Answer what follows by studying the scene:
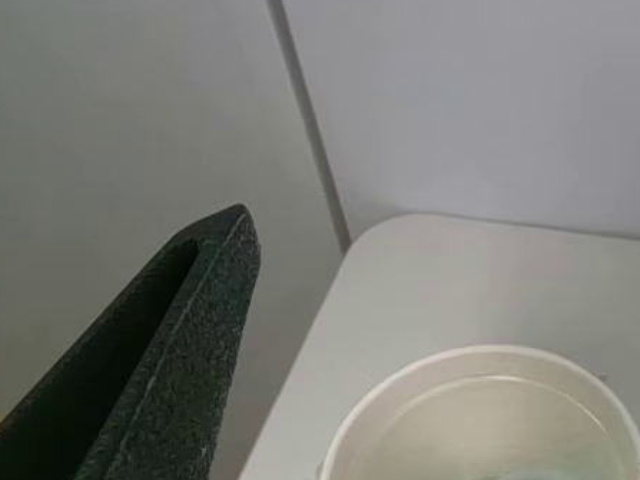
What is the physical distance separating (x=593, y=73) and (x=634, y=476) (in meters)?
0.172

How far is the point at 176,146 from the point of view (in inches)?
18.68

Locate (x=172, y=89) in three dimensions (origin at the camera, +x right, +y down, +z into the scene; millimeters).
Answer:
(-62, -67, 442)

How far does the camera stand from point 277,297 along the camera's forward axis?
54.3cm

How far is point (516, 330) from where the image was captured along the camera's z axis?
0.375m

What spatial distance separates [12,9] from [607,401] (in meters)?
0.340

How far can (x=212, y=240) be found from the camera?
117mm

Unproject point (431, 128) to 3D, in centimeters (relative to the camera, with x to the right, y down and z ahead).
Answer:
(4.7, -4.6, 38.4)

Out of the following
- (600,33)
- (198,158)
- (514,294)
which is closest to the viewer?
(600,33)

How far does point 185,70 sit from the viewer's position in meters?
0.427

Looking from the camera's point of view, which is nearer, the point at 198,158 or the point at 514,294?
the point at 514,294

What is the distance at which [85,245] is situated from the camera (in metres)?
0.596

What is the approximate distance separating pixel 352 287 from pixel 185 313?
309 millimetres

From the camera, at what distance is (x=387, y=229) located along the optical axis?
427 mm

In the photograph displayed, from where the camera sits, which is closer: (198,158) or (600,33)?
(600,33)

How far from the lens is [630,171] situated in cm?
35.8

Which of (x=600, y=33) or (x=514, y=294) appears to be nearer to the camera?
(x=600, y=33)

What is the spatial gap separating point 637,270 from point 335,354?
0.436ft

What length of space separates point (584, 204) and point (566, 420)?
0.543 feet

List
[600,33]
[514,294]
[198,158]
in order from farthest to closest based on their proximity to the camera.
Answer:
1. [198,158]
2. [514,294]
3. [600,33]

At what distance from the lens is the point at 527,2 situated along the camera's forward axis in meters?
0.318

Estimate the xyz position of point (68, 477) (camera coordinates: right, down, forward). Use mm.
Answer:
(-22, 22, 91)

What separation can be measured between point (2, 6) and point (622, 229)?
29.2 cm
